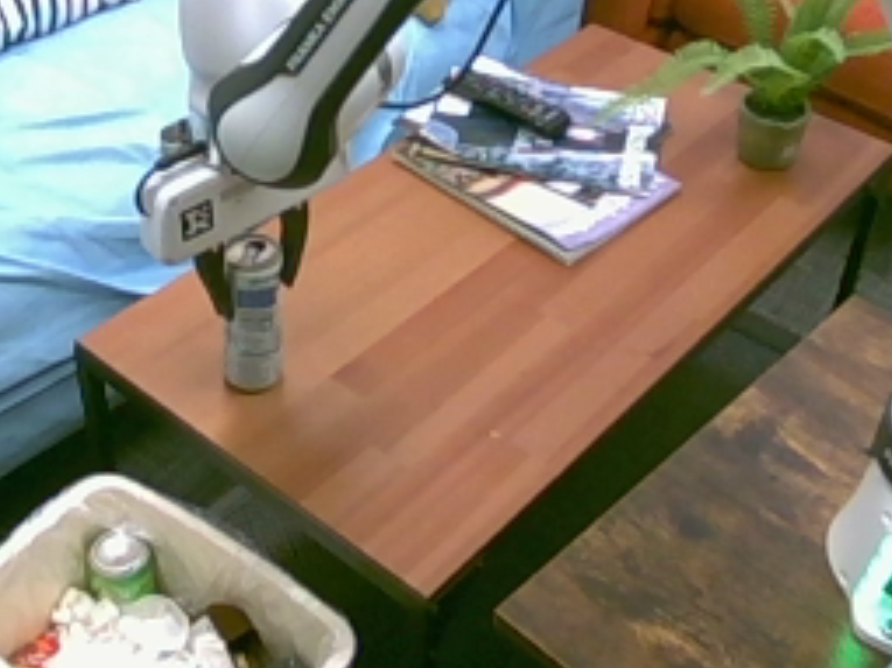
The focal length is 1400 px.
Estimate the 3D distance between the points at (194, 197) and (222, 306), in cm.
13.4
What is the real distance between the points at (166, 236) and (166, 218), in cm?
1.7
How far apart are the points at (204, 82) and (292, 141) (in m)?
0.149
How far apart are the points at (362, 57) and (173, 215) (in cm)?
27.1
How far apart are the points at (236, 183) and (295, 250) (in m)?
0.119
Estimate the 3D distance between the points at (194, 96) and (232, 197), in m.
0.099
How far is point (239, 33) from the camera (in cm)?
105.2
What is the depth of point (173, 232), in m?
1.131
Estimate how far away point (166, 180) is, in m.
1.119
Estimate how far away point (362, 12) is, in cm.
90.9
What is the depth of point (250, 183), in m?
1.166
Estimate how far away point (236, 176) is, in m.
1.149
